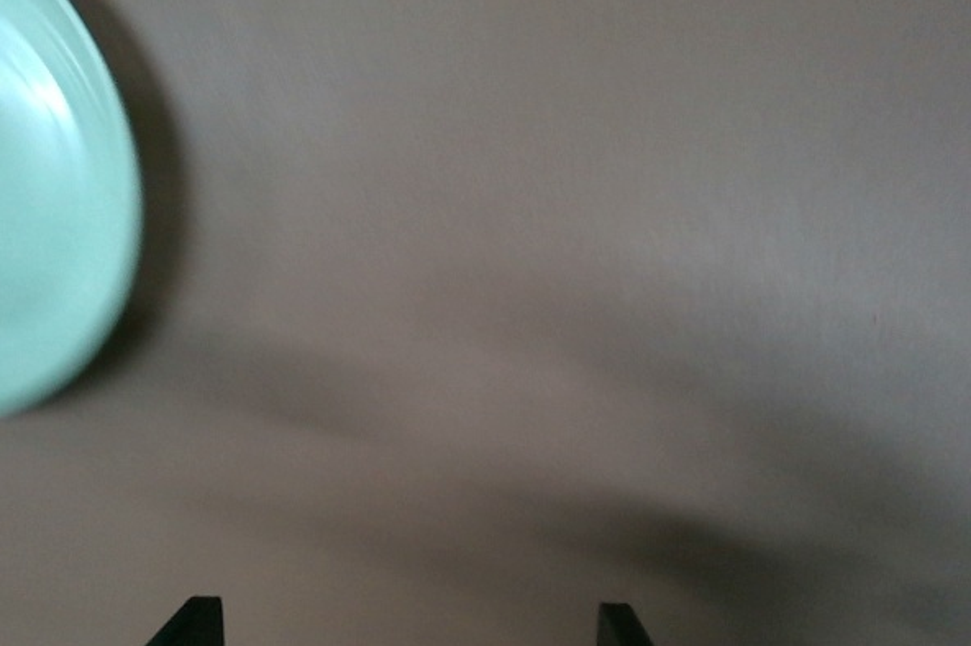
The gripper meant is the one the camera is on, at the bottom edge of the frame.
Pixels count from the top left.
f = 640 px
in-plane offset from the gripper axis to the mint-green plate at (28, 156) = left: 6.2 inches, then up: 5.9 inches
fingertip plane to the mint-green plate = 3.9 inches
